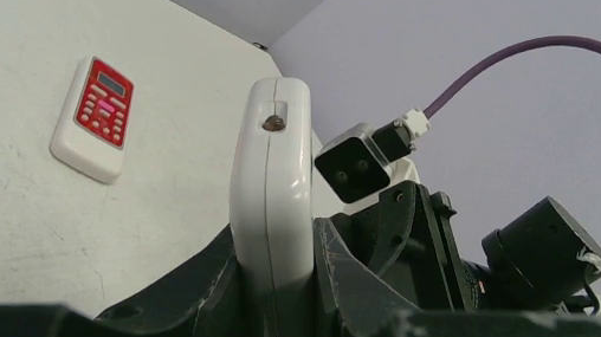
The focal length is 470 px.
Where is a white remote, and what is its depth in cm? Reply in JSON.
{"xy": [90, 133], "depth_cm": 35.7}
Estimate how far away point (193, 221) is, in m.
0.425
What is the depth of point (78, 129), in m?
0.349
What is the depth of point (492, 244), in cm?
29.8
